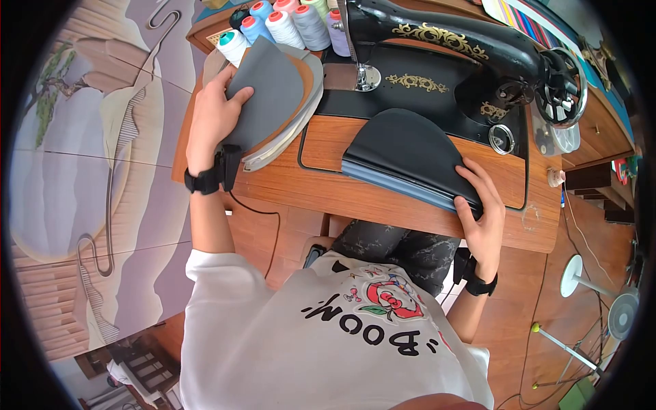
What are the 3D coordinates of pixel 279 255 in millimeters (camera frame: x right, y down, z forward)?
(-295, 277, 1157)

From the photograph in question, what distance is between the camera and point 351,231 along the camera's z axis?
0.54 meters

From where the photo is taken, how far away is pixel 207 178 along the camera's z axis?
23.2 centimetres

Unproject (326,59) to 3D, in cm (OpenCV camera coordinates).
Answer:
(-0.9, -29.6, 34.8)

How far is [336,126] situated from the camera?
1.126ft

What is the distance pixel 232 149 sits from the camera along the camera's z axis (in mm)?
270

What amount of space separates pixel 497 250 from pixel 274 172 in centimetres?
38.3

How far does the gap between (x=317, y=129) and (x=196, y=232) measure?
262 millimetres

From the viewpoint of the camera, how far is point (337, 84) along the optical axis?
338 mm

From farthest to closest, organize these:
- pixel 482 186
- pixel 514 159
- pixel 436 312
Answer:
pixel 436 312, pixel 514 159, pixel 482 186

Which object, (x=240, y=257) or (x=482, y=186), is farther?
(x=240, y=257)

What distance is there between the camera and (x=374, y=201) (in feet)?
1.06

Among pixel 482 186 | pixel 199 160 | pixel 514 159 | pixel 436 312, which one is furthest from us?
pixel 436 312

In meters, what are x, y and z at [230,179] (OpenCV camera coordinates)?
(-0.153, -0.041, 0.291)

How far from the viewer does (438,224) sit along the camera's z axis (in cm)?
30.2

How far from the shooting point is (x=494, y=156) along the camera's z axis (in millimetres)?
277

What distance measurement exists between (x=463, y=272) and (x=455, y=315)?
0.09 metres

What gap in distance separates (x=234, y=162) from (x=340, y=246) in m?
0.34

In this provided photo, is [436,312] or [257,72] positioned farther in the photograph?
[436,312]

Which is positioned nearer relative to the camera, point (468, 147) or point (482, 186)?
point (482, 186)

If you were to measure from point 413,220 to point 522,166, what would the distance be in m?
0.25

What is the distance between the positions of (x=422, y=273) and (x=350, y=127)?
0.39 metres

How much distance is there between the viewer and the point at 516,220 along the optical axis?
264mm
